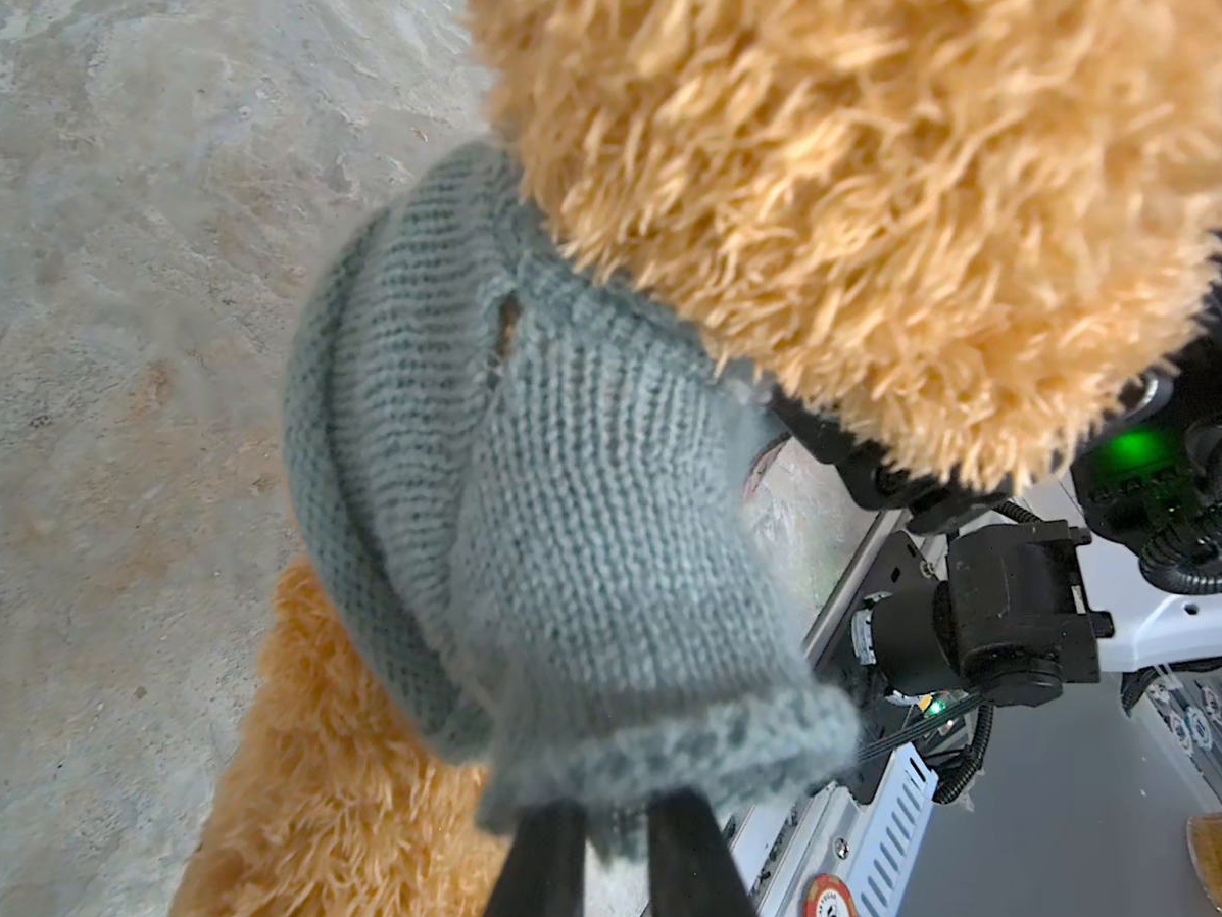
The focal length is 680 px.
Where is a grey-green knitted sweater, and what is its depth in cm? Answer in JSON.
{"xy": [523, 441], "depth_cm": 8.8}
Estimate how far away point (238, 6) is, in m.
0.410
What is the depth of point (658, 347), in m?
0.087
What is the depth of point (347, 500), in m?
0.108
